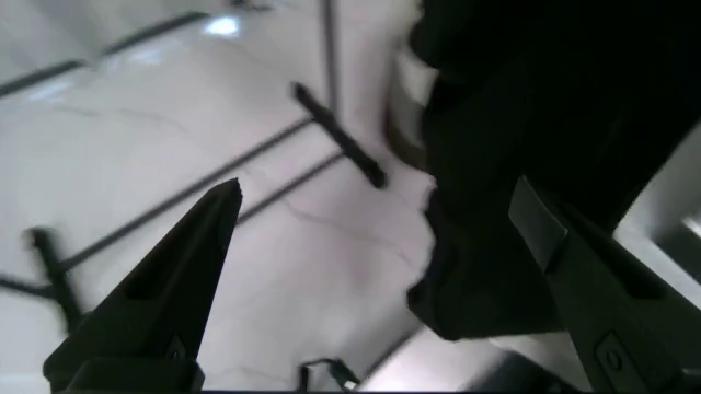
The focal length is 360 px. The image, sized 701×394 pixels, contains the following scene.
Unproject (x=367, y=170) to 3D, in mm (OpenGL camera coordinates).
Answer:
(50, 71, -888)

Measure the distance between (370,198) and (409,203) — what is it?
9.3 cm

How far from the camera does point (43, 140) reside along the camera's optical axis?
94.6cm

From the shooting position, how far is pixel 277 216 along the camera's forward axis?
0.844 metres

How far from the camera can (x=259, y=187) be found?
2.890ft

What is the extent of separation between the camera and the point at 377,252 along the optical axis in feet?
2.635

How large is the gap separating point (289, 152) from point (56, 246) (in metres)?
0.579

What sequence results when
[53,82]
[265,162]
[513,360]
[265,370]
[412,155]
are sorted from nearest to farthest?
[513,360]
[265,370]
[412,155]
[265,162]
[53,82]

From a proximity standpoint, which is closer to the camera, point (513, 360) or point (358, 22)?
point (513, 360)

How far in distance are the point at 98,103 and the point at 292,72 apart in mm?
565

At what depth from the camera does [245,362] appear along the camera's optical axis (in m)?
0.697

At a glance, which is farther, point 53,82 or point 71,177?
point 53,82

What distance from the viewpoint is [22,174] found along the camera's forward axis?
89.9cm

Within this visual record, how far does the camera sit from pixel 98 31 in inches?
40.46

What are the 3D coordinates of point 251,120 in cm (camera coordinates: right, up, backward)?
(-26.6, 21.5, -97.9)

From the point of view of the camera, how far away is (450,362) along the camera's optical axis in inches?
18.33

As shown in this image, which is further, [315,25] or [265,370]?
[315,25]

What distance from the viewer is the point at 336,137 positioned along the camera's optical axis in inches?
36.66

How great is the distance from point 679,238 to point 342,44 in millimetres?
1013

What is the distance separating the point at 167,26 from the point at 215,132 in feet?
1.504

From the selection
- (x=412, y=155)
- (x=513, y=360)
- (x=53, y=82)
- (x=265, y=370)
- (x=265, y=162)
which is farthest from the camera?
(x=53, y=82)

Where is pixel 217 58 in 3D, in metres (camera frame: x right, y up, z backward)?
(-0.402, 0.434, -1.090)

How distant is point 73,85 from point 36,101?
104 mm
